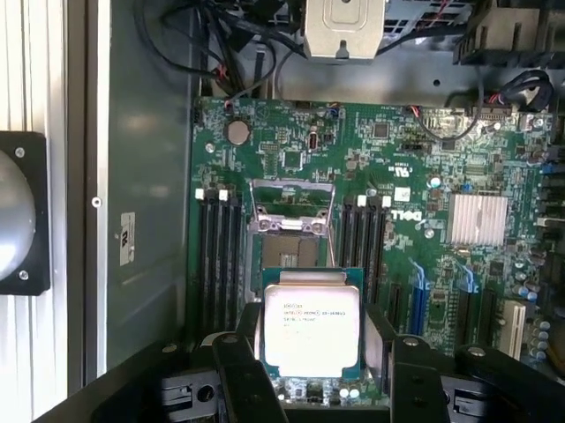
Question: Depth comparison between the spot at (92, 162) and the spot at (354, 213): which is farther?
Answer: the spot at (354, 213)

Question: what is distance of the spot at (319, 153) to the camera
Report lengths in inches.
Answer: 11.7 inches

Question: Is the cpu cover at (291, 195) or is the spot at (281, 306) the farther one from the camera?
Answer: the cpu cover at (291, 195)

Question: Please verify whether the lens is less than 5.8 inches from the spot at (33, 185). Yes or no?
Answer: no

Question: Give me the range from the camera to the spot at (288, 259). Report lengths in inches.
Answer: 11.8 inches

